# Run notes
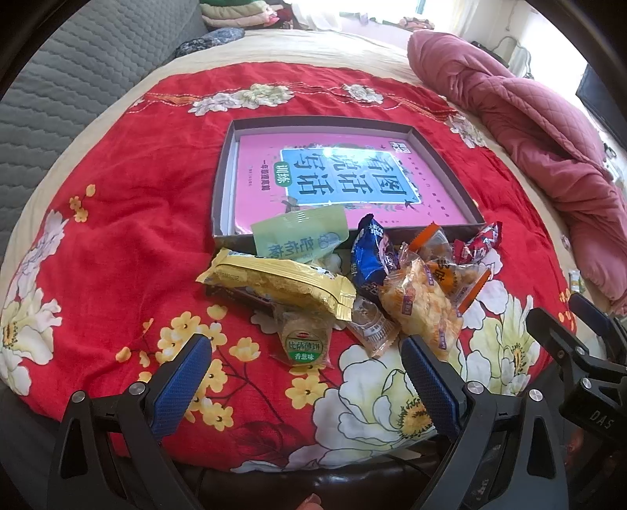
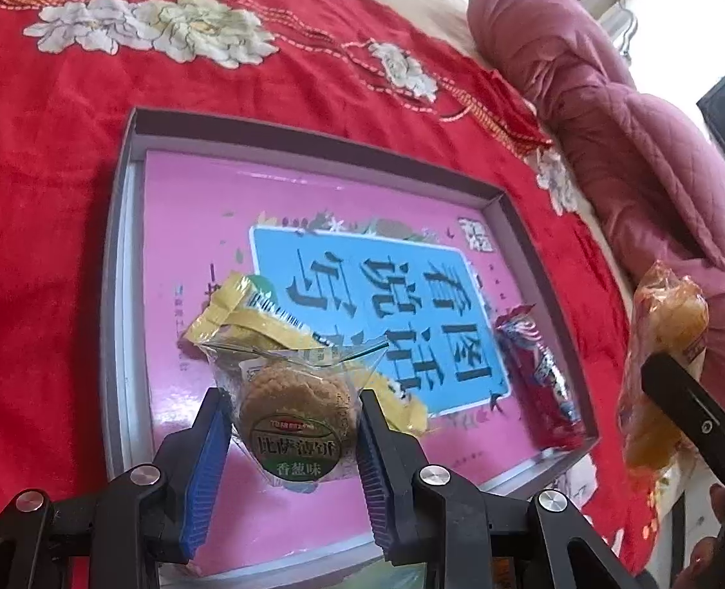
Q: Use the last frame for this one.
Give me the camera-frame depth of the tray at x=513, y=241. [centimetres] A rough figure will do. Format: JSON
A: {"answer_cm": 33}
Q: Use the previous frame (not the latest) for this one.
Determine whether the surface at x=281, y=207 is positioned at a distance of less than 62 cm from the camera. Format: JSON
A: {"answer": true}
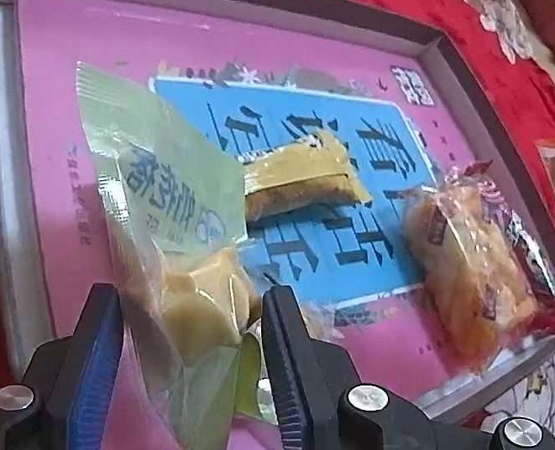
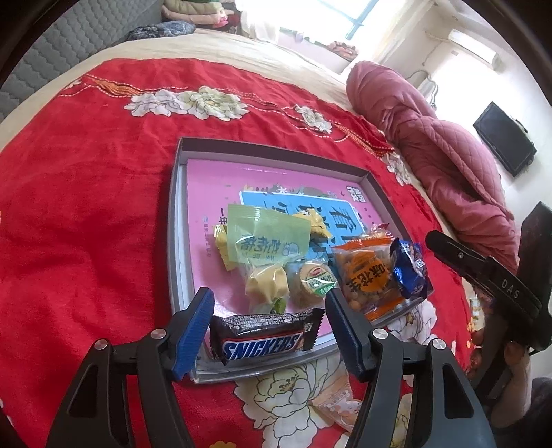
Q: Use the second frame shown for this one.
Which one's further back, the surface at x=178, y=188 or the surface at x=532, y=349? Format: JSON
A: {"answer": "surface at x=532, y=349"}
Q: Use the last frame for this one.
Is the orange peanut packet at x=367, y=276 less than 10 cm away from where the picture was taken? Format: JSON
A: {"answer": false}
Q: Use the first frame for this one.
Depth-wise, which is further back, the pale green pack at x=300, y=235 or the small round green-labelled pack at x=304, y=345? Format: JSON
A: {"answer": "pale green pack"}
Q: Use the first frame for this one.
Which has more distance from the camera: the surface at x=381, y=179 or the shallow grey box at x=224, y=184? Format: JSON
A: {"answer": "surface at x=381, y=179"}
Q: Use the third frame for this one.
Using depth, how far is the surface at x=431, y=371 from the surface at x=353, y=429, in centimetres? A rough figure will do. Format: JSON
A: {"answer_cm": 16}
